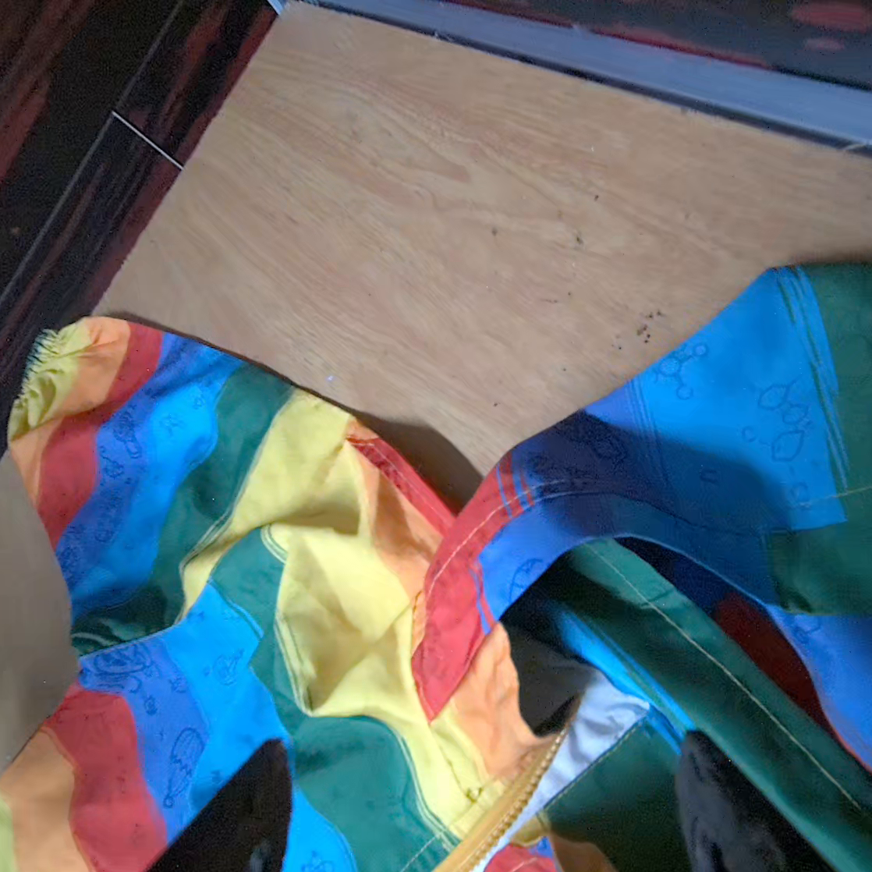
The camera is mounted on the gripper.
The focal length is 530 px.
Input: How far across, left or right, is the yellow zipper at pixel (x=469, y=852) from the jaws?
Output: Just about 3 mm right.
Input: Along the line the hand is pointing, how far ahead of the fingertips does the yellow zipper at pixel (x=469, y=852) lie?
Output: 46 mm.
